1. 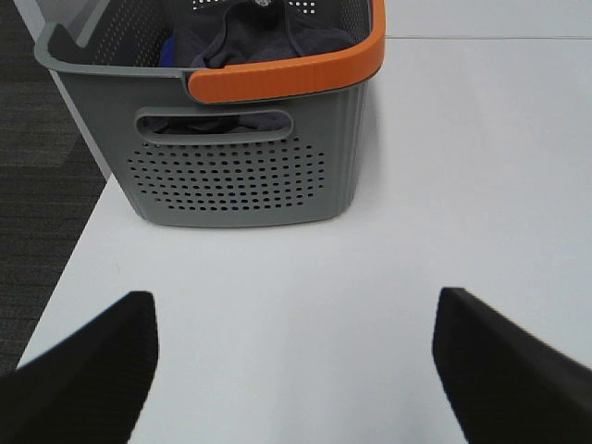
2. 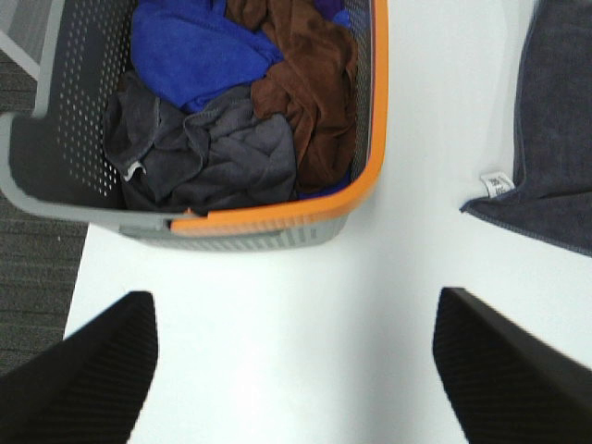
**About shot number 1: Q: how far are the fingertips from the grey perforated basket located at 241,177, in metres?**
0.284 meters

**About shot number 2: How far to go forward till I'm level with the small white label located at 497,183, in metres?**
0.342 meters

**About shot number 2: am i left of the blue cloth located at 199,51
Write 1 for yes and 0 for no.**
0

